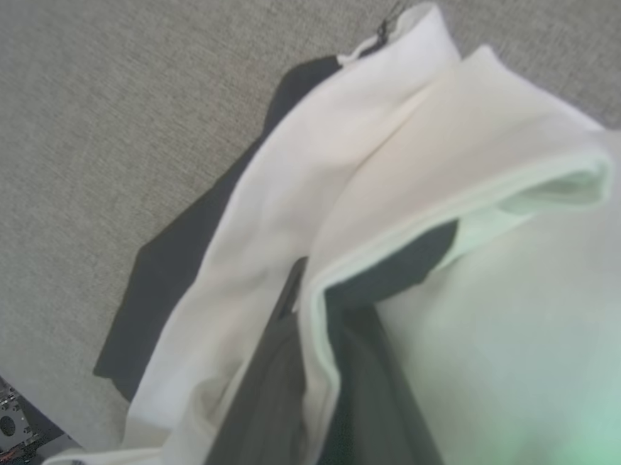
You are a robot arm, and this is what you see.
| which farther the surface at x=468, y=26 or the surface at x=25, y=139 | the surface at x=25, y=139 |
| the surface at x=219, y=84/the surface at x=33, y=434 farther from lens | the surface at x=33, y=434 |
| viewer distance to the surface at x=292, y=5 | 4.4 inches |
